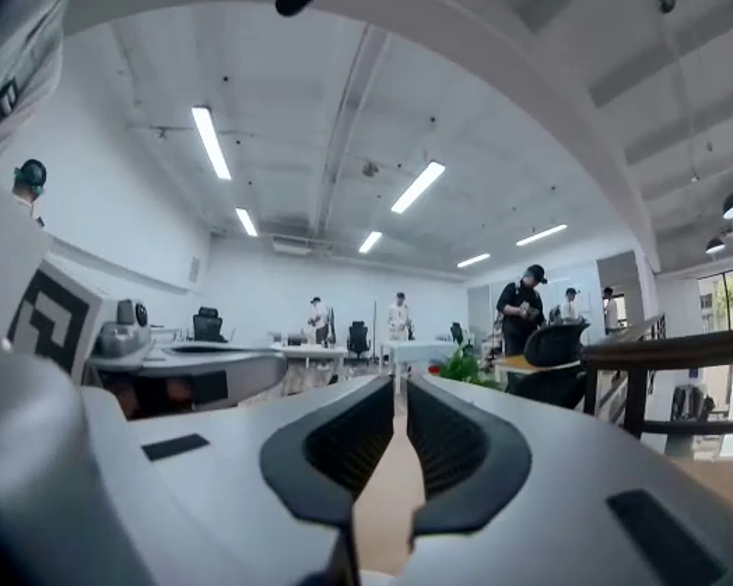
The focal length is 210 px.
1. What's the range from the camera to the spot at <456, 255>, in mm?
6849 millimeters.
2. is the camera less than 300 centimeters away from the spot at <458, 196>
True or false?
False.
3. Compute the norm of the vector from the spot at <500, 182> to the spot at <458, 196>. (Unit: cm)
92.5 centimeters.
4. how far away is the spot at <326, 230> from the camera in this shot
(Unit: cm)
564.8 centimeters.
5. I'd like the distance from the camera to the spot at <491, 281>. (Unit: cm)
604.7 centimeters.
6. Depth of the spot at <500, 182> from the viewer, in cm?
322.6 centimeters.
